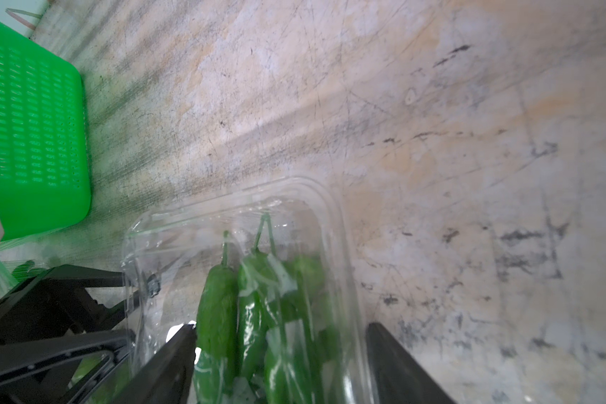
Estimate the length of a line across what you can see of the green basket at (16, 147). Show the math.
Real size ≈ 20.6 cm
Opposite edges: (18, 34), (18, 237)
Size in pixels = 237 - 34 = 203 px
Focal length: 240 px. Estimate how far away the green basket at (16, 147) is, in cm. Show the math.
Depth = focal length · real size / size in pixels = 240 · 20.6 / 203 = 24.4 cm
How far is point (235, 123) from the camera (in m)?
0.185
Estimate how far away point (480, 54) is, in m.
0.111
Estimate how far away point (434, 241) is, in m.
0.119
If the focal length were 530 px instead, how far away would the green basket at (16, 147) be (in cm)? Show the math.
Depth = focal length · real size / size in pixels = 530 · 20.6 / 203 = 53.8 cm
